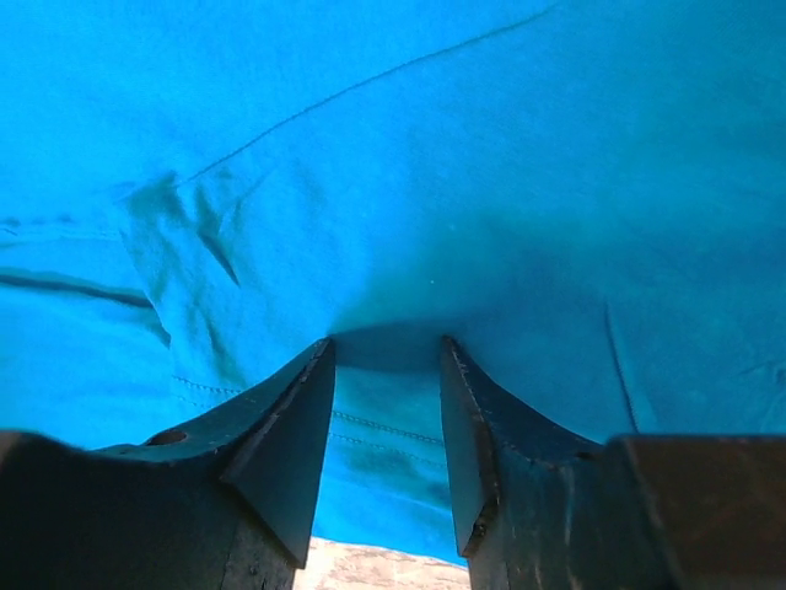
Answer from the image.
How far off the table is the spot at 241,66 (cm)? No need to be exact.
0 cm
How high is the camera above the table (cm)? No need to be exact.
12 cm
